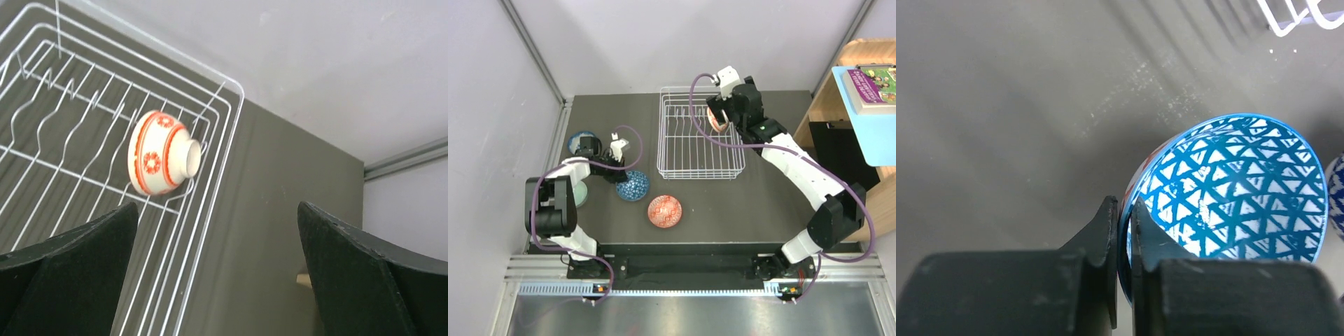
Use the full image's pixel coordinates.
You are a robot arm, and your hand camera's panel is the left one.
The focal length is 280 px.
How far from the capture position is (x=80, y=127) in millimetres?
397

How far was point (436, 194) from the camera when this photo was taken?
1.683 feet

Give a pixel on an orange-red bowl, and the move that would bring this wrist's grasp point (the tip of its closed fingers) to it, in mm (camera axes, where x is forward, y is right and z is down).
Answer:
(161, 162), offset (175, -70, -29)

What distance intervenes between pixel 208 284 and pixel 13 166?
31.2 cm

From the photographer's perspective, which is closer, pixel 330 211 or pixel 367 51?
pixel 367 51

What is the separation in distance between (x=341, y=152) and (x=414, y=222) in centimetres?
20.3

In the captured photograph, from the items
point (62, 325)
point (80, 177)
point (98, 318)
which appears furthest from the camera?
point (80, 177)

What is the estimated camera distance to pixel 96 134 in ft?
1.323

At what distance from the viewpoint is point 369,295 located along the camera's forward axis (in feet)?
0.258

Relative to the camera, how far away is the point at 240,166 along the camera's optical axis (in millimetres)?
501

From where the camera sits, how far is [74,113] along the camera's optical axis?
1.311 ft

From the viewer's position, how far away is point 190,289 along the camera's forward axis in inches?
15.67

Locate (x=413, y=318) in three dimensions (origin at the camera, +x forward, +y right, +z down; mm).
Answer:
(62, 43, 34)

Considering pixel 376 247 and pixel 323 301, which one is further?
pixel 323 301

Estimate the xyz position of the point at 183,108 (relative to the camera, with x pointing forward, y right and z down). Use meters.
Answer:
(0.470, -0.069, -0.107)

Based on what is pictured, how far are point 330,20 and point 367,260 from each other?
39.7 cm

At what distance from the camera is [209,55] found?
0.487 m

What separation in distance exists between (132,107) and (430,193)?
0.569 metres
